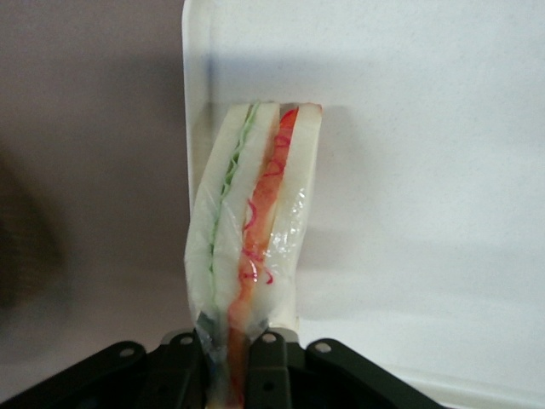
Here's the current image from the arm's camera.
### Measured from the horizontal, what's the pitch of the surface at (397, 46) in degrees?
1

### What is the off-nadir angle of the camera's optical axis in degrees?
27

